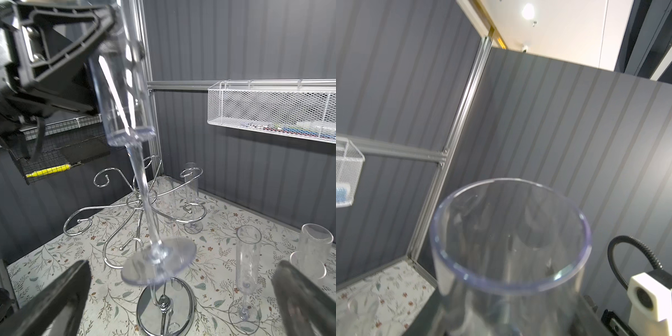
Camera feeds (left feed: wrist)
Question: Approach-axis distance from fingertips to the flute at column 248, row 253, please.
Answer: 0.179m.

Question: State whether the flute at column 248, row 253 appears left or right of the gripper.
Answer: Right.

